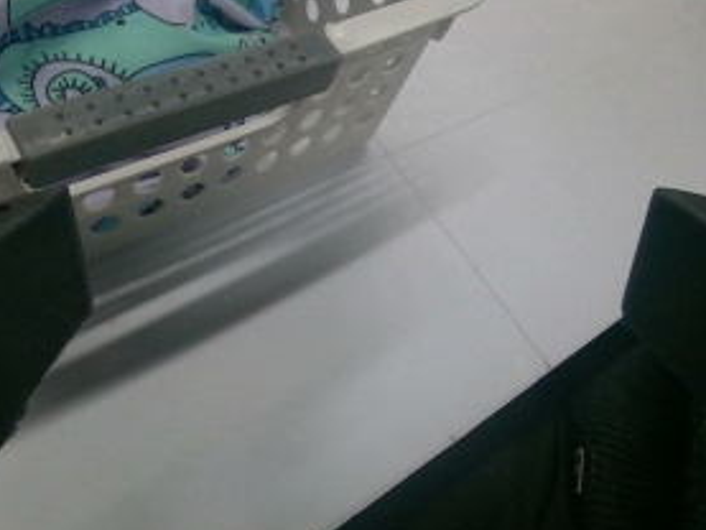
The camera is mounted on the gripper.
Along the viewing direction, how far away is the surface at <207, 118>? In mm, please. Its depth is about 124 millimetres.
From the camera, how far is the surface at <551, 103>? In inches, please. 10.7 inches.
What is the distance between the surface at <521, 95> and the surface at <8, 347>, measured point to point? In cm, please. Roughly 25.2 centimetres.
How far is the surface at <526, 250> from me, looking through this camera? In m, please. Maybe 0.224 metres.
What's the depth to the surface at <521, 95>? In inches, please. 10.5 inches.
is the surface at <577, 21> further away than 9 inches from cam Yes
